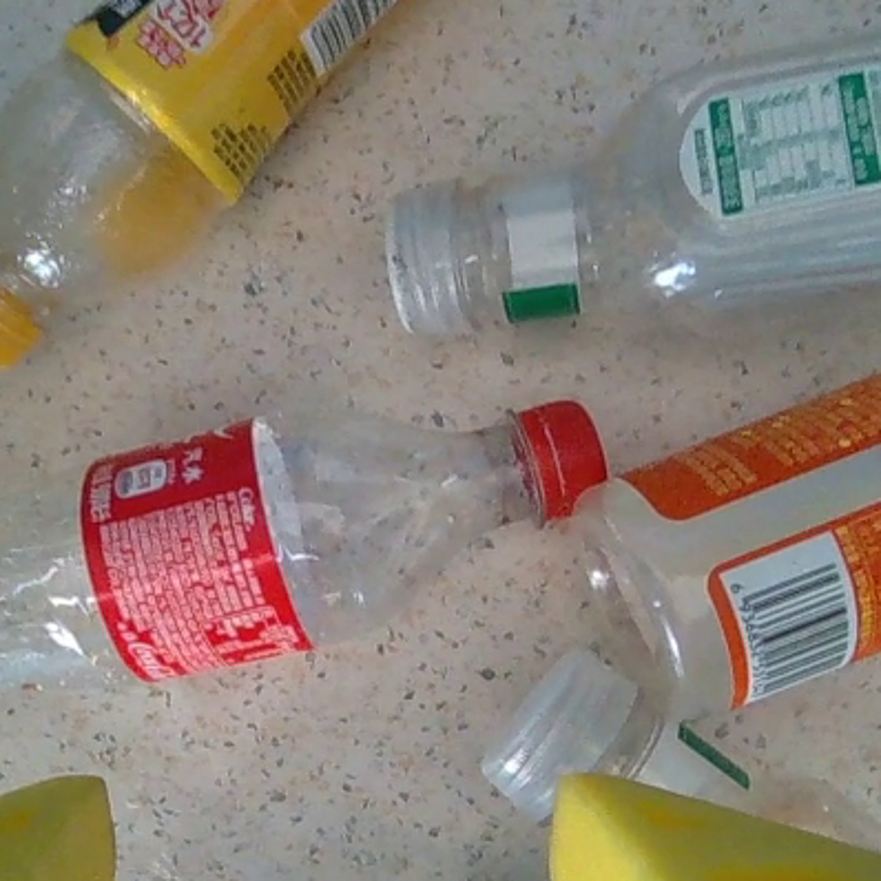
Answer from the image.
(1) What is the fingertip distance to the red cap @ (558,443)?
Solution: approximately 0.143 meters
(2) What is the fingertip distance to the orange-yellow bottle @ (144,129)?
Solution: approximately 0.189 meters
